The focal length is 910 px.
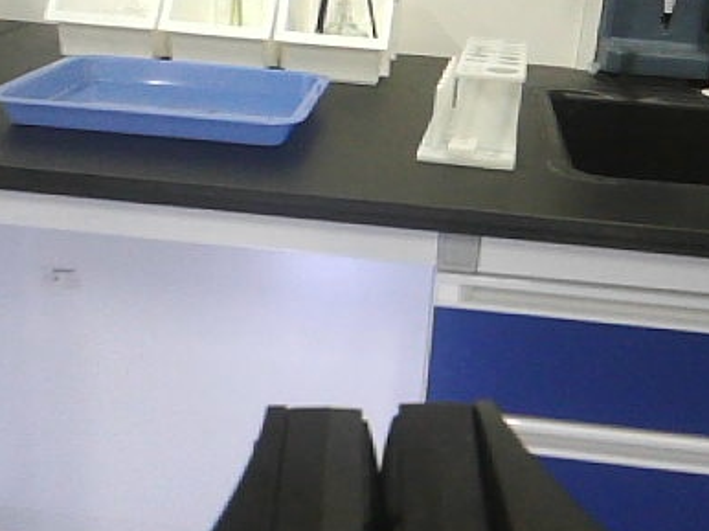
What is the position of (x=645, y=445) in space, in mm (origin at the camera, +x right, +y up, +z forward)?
(280, -173, 881)

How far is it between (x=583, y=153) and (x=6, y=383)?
0.905 metres

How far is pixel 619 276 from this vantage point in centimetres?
81.5

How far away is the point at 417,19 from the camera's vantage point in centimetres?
146.0

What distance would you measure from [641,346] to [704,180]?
0.523 metres

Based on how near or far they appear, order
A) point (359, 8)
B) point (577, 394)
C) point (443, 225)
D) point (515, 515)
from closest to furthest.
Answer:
point (515, 515) < point (443, 225) < point (577, 394) < point (359, 8)

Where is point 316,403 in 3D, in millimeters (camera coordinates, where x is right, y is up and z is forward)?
(-55, -201, 1335)

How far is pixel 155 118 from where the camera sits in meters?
0.916

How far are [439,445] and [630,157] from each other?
1.243 metres

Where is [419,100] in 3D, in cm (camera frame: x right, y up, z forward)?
(8.4, 21.3, 116.3)

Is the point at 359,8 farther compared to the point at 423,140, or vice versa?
the point at 359,8

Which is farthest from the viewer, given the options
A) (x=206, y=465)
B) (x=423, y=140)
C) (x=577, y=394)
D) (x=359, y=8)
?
(x=206, y=465)

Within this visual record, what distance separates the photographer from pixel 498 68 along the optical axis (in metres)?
0.894

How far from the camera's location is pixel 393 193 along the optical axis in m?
0.823

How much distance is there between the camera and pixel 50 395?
1.372 m

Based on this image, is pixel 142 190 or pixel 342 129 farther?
pixel 342 129

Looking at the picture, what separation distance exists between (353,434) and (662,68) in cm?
133.7

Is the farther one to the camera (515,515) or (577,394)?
(577,394)

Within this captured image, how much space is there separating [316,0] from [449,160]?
481 mm

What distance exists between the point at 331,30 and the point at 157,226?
0.540m

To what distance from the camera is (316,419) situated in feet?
0.364

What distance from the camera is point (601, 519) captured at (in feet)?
3.015

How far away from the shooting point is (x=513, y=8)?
4.703 feet
